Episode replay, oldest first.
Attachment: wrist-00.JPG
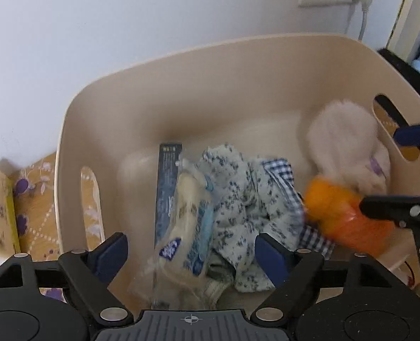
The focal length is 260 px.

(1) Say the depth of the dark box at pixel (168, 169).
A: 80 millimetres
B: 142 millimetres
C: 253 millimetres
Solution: C
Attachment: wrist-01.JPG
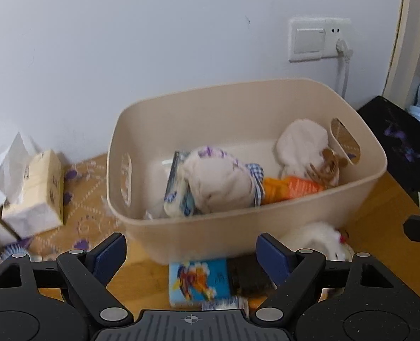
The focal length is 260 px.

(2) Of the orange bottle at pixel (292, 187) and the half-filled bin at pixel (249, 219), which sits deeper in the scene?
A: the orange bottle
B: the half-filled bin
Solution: A
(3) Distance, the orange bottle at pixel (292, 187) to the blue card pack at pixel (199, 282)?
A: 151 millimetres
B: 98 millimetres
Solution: A
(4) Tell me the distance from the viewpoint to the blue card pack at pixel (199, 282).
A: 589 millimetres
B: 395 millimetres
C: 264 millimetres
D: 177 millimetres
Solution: C
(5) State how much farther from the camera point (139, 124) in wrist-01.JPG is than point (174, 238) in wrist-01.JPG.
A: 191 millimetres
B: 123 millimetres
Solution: B
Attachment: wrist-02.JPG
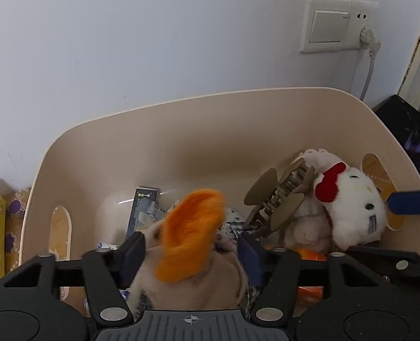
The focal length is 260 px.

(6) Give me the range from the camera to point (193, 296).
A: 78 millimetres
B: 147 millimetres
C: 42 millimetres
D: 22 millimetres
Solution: B
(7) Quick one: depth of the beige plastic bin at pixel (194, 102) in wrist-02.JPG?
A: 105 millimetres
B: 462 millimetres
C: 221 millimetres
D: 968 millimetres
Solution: C
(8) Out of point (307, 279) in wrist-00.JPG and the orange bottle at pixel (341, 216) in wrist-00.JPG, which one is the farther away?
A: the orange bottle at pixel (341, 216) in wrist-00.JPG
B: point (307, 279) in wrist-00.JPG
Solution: A
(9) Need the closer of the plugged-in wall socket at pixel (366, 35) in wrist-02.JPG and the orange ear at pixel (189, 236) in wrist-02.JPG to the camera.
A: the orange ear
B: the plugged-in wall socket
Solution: A
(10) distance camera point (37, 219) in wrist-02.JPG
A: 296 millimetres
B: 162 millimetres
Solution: B
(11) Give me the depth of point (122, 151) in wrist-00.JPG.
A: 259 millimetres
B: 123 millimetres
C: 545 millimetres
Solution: A
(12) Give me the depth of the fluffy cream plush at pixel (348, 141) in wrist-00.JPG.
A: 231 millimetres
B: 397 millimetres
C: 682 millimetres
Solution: A
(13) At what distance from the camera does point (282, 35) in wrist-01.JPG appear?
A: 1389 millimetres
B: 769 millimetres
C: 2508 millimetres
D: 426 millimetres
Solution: D
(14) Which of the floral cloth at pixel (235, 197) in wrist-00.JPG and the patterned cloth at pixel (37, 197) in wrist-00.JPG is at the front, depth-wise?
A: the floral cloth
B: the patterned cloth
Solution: A
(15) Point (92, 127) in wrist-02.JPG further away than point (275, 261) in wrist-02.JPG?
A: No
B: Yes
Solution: B
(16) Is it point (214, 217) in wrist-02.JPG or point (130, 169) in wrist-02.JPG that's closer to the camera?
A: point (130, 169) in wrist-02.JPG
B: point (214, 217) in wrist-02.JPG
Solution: B
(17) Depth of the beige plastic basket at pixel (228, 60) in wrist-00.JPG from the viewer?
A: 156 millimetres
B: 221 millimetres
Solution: B
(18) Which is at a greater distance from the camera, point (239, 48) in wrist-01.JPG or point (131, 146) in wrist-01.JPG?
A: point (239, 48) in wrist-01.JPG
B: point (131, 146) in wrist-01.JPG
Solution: A
